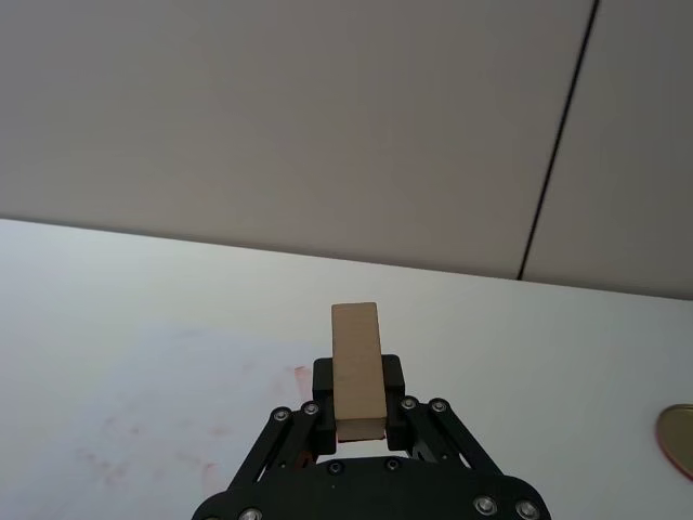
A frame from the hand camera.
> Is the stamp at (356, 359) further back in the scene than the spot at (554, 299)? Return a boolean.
false
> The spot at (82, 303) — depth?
The spot at (82, 303) sits about 43.2 cm away.
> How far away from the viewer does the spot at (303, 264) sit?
Looks like 46.6 cm.
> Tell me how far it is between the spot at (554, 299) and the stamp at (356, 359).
Around 32.2 cm.
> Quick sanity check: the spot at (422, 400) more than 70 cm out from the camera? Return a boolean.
false
